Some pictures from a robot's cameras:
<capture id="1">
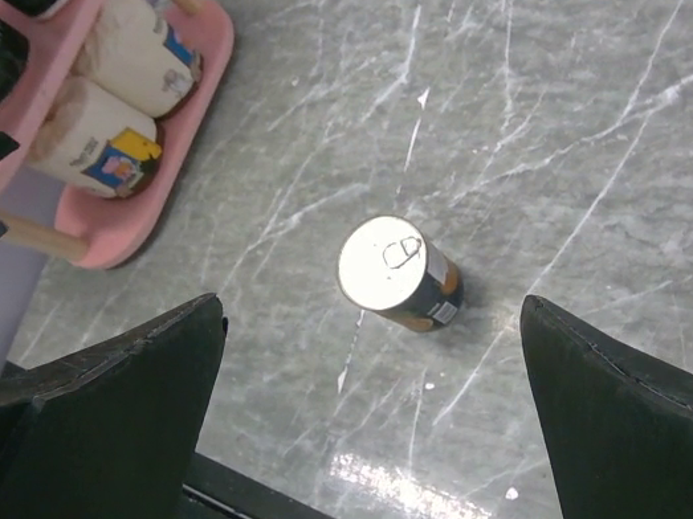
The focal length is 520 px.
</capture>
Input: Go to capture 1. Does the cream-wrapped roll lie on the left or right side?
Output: left
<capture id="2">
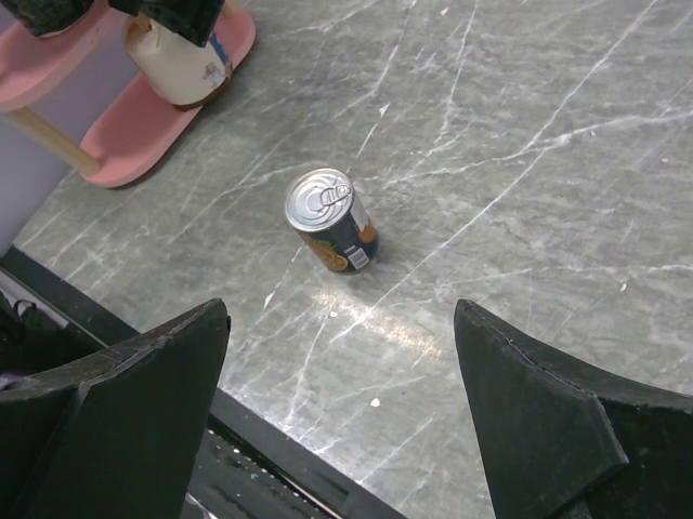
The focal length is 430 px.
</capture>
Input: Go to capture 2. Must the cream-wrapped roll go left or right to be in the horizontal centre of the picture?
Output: right
